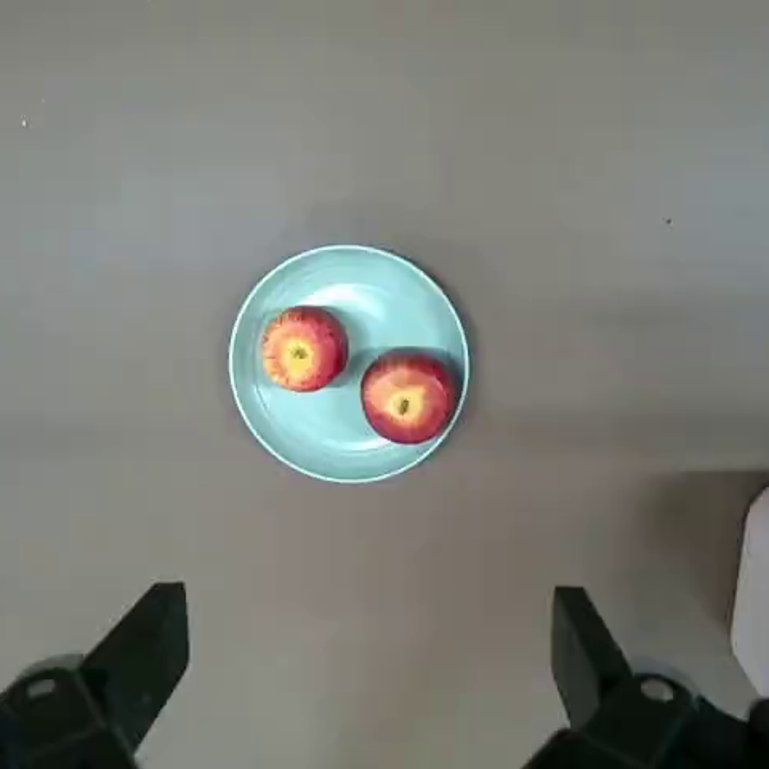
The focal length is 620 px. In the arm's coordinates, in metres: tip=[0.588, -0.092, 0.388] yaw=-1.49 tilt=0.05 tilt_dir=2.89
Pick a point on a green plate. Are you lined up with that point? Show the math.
Green plate: at (388, 305)
Where the gripper would land: (409, 386)
Gap right in the image ≈ -0.019 m
Gap up in the image ≈ 0.059 m
Image right, in the arm's axes = (cos(yaw), sin(yaw)) = (cos(-1.49), sin(-1.49)) = (0.081, -0.997)
Image up, in the arm's axes = (-sin(yaw), cos(yaw)) = (0.997, 0.081)
Move = gap right × image right + gap up × image up = -0.019 × (0.081, -0.997) + 0.059 × (0.997, 0.081) = (0.057, 0.024) m
Goal = tip + move = (0.588, -0.092) + (0.057, 0.024) = (0.645, -0.068) m
Distance to move = √(0.057² + 0.024²) = 0.062 m
Lined up (within 0.02 m)? 0.062 ≥ 0.02, so no
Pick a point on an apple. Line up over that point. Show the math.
Apple: at (305, 337)
Where the gripper would land: (409, 386)
Gap right in the image ≈ -0.079 m
Gap up in the image ≈ 0.037 m
Image right, in the arm's axes = (cos(yaw), sin(yaw)) = (cos(-1.49), sin(-1.49)) = (0.081, -0.997)
Image up, in the arm's axes = (-sin(yaw), cos(yaw)) = (0.997, 0.081)
Move = gap right × image right + gap up × image up = -0.079 × (0.081, -0.997) + 0.037 × (0.997, 0.081) = (0.030, 0.082) m
Goal = tip + move = (0.588, -0.092) + (0.030, 0.082) = (0.618, -0.010) m
Distance to move = √(0.030² + 0.082²) = 0.087 m
Lined up before moving (within 0.02 m)? 0.087 ≥ 0.02, so no
